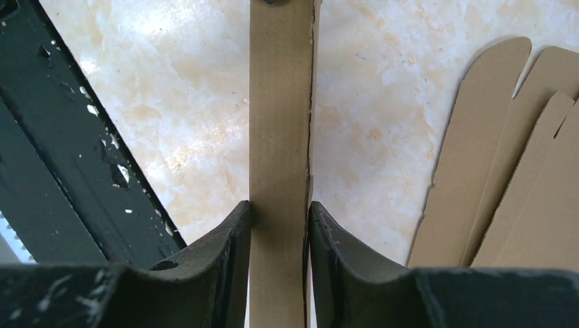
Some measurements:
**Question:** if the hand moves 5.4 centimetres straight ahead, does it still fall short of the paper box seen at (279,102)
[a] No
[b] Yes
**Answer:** a

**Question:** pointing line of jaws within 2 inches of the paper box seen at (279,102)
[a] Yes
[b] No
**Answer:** a

